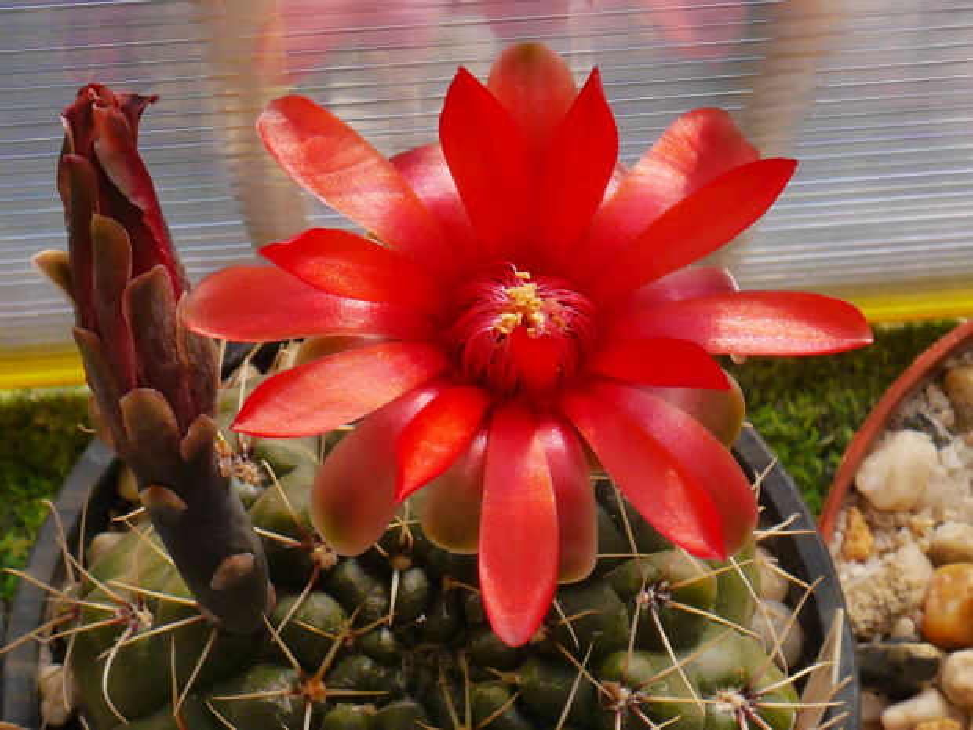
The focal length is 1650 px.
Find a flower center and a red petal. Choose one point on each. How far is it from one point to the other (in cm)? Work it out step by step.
Flower center: pixel (499, 327), depth ≈ 12.5 cm
Red petal: pixel (752, 324), depth ≈ 12.3 cm
Difference across the image ≈ 1.9 cm
Depth difference = 12.5 − 12.3 = 0.2 cm
Straight-line distance = √(difference across the image² + depth difference²) = √(1.9² + 0.2²) = 1.9 cm
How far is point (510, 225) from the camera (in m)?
0.131
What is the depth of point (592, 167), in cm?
12.6
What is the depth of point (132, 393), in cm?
11.0
